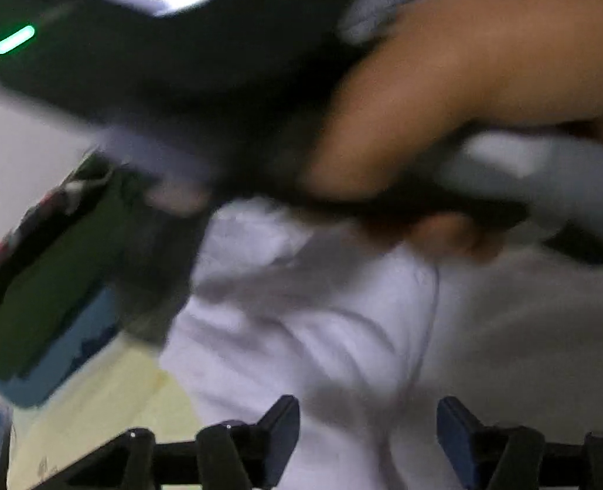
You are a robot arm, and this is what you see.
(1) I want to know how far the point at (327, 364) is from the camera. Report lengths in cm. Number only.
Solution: 20.3
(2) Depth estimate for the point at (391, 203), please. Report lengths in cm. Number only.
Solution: 11.3
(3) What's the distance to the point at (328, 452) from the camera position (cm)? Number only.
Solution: 17.2
